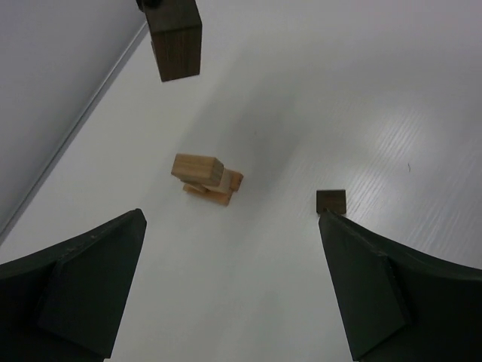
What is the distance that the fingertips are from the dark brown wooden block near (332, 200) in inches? The gap is 9.6 inches.
